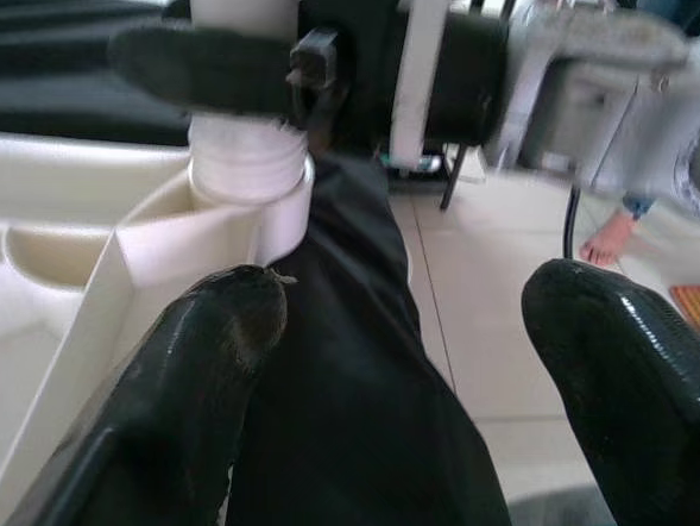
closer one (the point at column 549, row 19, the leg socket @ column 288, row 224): point at column 549, row 19
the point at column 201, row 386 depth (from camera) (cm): 6.5
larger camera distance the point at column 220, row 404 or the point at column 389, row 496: point at column 389, row 496
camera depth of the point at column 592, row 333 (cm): 7.5
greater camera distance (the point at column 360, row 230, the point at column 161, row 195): point at column 360, row 230
